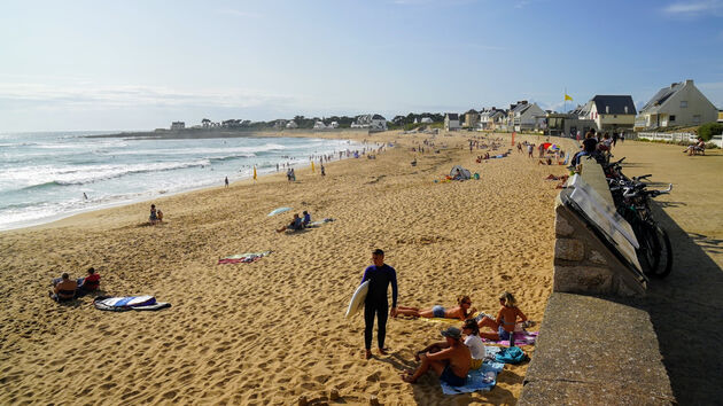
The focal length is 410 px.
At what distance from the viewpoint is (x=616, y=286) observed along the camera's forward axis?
13.4ft

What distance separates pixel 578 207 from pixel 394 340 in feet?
10.0

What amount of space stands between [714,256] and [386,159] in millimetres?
39336

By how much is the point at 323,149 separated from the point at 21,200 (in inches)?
2088

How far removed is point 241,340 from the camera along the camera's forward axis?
6.61m

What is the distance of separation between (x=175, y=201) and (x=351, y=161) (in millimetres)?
25111

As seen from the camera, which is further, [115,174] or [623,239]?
[115,174]

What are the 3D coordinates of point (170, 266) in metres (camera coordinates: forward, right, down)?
(11.77, -5.53, 1.84)

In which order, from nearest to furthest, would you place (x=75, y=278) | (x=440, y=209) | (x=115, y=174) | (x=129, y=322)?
(x=129, y=322)
(x=75, y=278)
(x=440, y=209)
(x=115, y=174)

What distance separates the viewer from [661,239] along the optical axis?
6043 millimetres

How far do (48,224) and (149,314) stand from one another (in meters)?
16.1

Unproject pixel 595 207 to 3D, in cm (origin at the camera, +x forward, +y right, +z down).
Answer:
(459, 263, 5)

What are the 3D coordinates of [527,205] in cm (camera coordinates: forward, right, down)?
(1359, 554, 10)

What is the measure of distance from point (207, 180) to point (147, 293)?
2796 centimetres

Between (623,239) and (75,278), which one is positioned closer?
(623,239)

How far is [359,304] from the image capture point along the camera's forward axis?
524cm

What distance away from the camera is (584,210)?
422 cm

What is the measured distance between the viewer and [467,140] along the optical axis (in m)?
67.8

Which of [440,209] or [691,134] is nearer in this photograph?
[440,209]

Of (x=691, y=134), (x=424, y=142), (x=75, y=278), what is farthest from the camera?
(x=424, y=142)

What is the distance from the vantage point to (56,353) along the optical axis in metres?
7.12

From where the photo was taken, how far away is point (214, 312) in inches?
314

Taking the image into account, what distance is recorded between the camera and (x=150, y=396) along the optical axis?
5402mm
